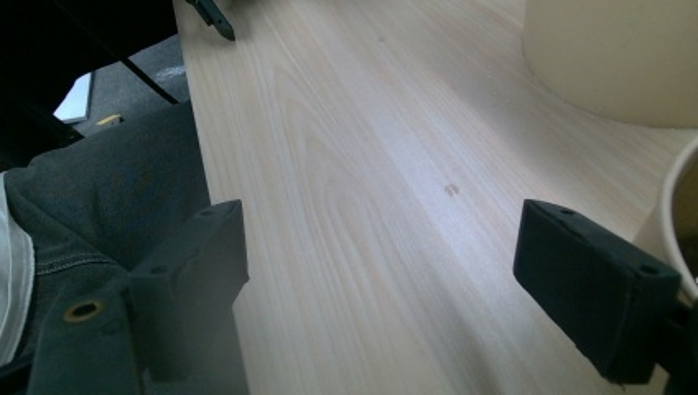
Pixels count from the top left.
Of the two, the point at (x=74, y=61) and the point at (x=404, y=60), which is closest to the camera?
A) the point at (x=404, y=60)
B) the point at (x=74, y=61)
A
please estimate depth for the point at (x=509, y=293)
A) 0.15 meters
B) 0.08 meters
C) 0.29 meters
D) 0.04 meters
A
Guess how far the point at (x=593, y=242) is from the lens.
A) 0.04 meters
B) 0.07 meters
C) 0.13 meters
D) 0.02 meters
B
In terms of distance from the camera, does the point at (x=173, y=204) exceed the point at (x=356, y=275)?
A) Yes
B) No
A
How much is the distance from the point at (x=74, y=61) to the point at (x=356, y=275)?
A) 1.63 meters
B) 2.46 meters
A
Work out how far the point at (x=642, y=255) is from the camera's viewpoint.
A) 0.07 meters
B) 0.22 meters
C) 0.10 meters
D) 0.15 meters
A
